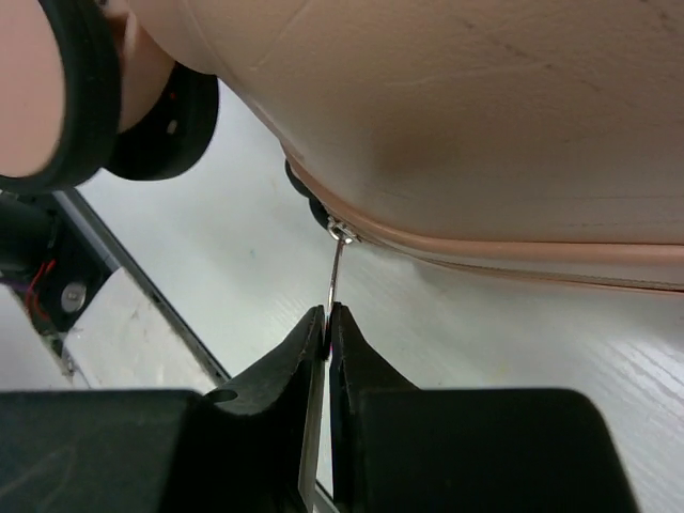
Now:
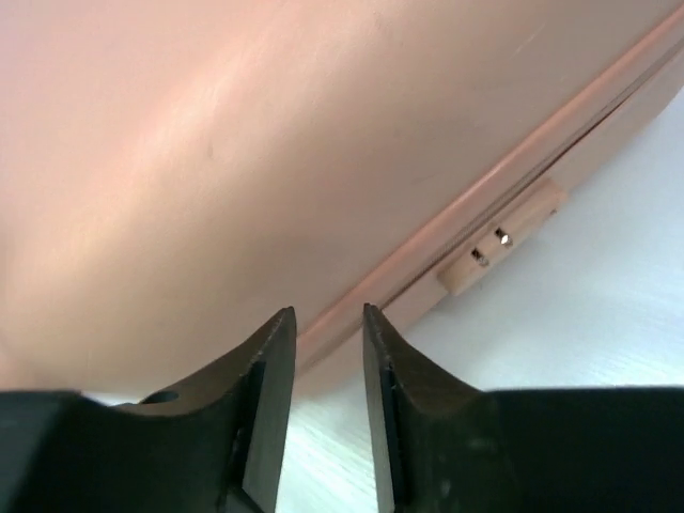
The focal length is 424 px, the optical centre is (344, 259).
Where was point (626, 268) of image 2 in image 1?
out of view
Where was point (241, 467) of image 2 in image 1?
on the gripper
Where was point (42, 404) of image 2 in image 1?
on the gripper
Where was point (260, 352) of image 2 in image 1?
on the gripper
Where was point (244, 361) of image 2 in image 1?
on the gripper
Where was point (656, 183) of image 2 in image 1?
out of view
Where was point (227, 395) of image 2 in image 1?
on the gripper
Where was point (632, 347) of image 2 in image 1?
out of view
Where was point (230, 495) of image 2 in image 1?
on the gripper
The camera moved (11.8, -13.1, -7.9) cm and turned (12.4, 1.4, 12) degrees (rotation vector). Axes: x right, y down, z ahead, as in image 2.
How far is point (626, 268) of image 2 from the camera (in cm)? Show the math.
Same point in image 1: out of view, so can't triangulate
Depth ~ 26.1 cm
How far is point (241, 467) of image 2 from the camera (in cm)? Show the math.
Same point in image 1: it moves with the camera, so can't triangulate
Depth ~ 6.9 cm
